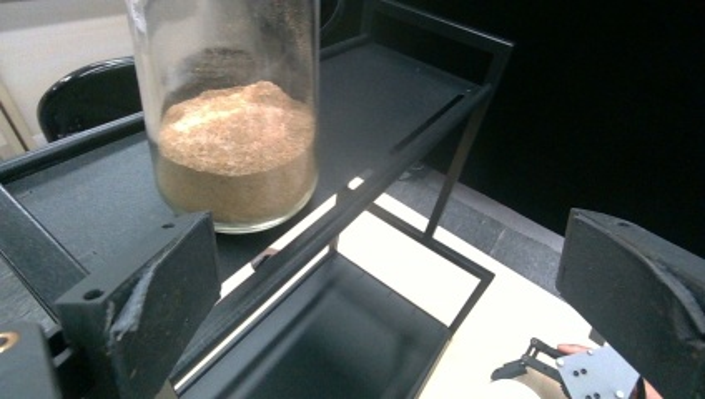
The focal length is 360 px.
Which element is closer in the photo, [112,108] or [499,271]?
[499,271]

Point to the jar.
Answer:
[236, 125]

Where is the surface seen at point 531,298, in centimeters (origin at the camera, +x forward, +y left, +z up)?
(54.2, -27.3, -15.1)

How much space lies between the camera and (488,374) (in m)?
0.442

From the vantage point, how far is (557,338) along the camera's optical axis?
1.631 feet

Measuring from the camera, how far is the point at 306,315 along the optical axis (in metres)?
0.443

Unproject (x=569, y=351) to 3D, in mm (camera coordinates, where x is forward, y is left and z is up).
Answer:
(406, -249, -174)

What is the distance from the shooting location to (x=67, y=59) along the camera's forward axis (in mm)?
1300

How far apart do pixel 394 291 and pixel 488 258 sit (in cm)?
19.1

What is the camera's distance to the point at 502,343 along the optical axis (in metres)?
0.477

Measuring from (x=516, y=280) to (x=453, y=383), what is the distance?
0.216 m

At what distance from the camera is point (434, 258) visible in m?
0.566

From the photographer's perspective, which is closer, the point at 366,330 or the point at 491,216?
the point at 366,330

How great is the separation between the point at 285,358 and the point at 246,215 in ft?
1.012

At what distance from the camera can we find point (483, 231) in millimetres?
1590

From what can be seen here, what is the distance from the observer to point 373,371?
403 millimetres

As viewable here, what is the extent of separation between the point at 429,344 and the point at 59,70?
157.9cm

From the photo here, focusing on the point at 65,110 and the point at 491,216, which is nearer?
the point at 65,110
